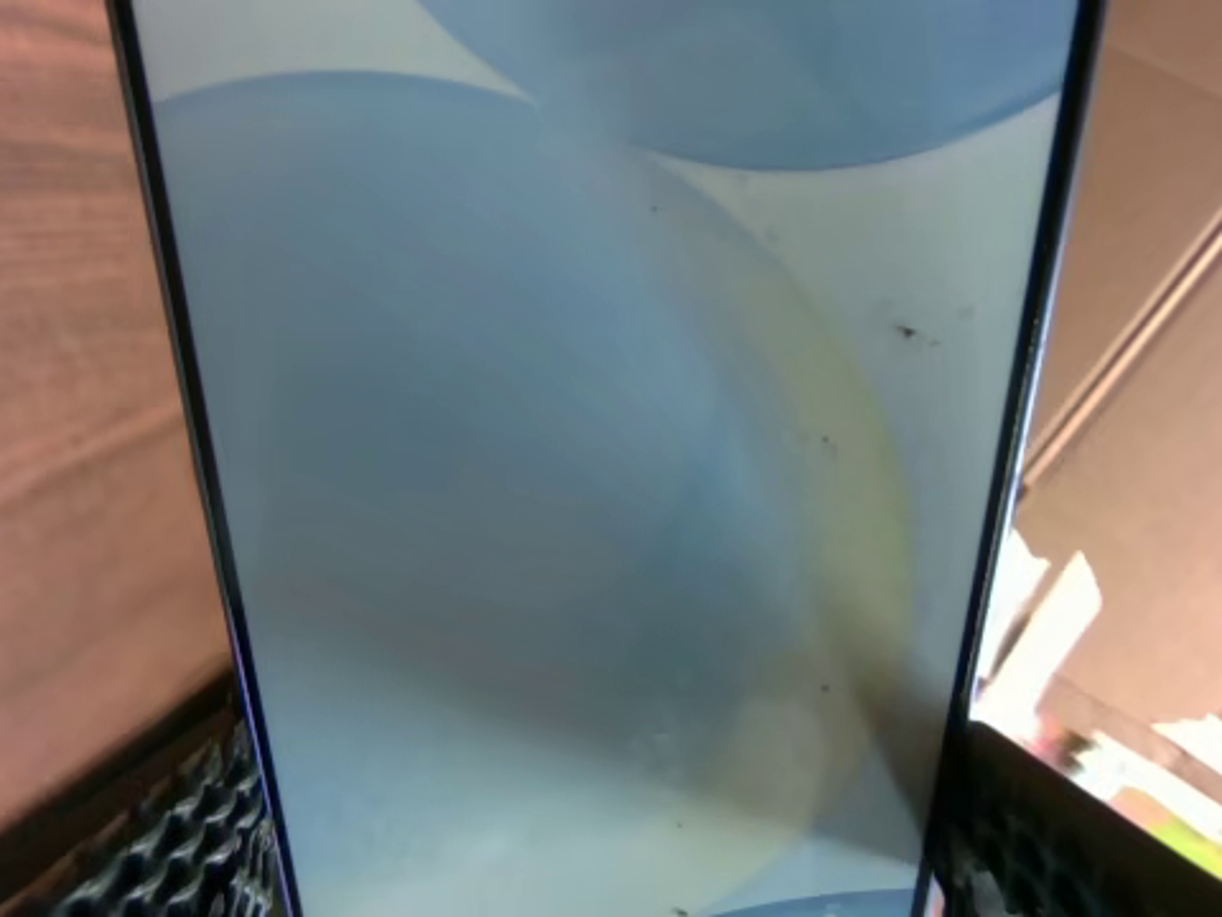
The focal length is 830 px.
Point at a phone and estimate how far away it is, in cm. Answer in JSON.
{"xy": [607, 253], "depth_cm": 6.8}
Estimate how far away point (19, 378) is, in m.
0.231
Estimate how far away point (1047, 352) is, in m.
0.818
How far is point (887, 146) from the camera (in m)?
0.065
